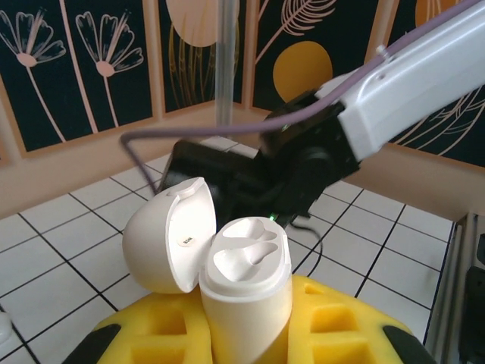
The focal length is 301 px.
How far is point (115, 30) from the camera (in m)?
0.64
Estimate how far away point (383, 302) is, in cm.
45.8
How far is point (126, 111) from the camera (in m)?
0.73
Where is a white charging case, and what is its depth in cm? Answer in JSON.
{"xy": [246, 281], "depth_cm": 6.1}
